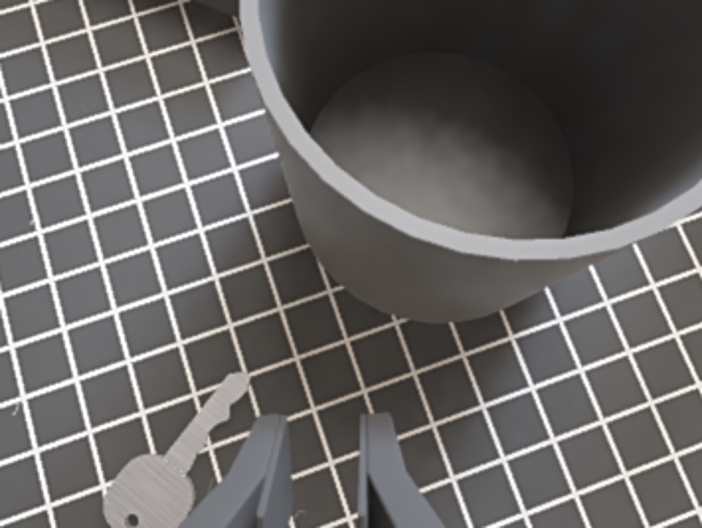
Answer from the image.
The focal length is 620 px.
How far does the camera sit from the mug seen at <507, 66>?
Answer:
It's 0.198 metres away.
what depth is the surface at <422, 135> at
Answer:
Around 0.197 metres.
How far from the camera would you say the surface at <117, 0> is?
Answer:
Its depth is about 0.210 metres.
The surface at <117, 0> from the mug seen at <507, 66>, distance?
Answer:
Around 0.133 metres, point to point.
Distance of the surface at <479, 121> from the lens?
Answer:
Approximately 0.198 metres.
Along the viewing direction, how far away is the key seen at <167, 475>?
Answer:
Approximately 0.178 metres.
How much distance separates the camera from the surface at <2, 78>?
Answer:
Maybe 0.205 metres.
